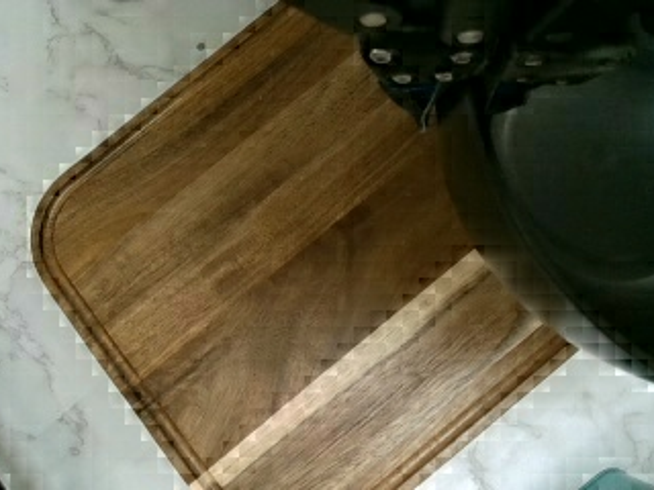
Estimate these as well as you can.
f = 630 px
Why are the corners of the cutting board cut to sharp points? The visible corner at the left is rounded, not sharply pointed.
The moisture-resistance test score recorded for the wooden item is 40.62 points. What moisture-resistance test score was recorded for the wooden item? 40.62 points.
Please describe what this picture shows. A wooden cutting board with a groove along its edge lies on a white, grey-veined marble-patterned surface, with dark equipment and a large dark rounded object partly covering the view at the upper right.
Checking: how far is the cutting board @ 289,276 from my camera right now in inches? 16.7
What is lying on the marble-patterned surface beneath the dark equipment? A wooden cutting board.
